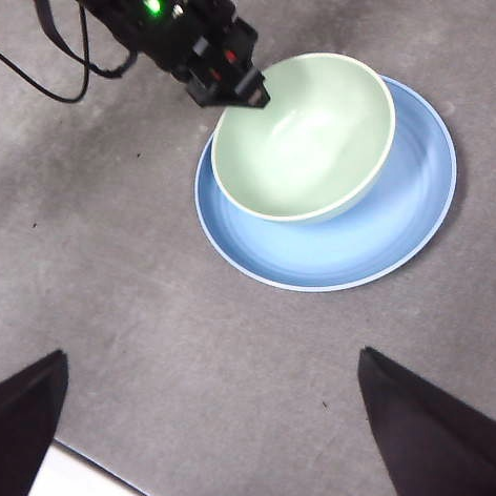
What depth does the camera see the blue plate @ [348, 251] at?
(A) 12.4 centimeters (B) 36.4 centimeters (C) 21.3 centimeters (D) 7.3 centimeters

(B)

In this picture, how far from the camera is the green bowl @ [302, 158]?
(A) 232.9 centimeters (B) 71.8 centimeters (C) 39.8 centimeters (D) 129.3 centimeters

(C)

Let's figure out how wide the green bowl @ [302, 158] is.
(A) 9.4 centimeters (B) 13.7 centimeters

(B)

